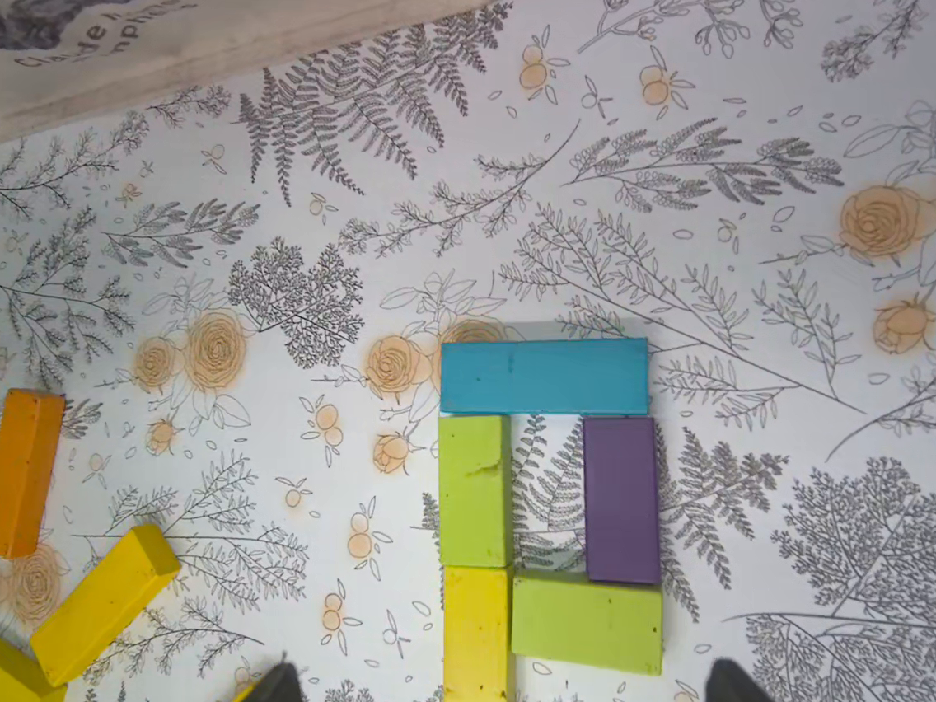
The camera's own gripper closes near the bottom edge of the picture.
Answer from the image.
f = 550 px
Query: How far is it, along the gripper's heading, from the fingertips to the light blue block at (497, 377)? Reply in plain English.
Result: About 0.151 m.
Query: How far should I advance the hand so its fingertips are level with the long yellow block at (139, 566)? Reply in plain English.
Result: About 0.149 m, forward only.
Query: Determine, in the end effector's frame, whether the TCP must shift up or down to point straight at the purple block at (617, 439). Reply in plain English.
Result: It's down.
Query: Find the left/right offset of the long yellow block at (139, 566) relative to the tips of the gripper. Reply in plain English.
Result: Looks like 0.184 m to the left.
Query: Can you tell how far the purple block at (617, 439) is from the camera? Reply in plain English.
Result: It's about 0.223 m away.
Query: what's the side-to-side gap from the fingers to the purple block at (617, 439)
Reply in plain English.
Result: It's 0.047 m to the right.
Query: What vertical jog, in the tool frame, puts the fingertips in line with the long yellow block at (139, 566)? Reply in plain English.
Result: Go 0.120 m down.
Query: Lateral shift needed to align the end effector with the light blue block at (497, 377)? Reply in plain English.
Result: That's 0.001 m to the left.
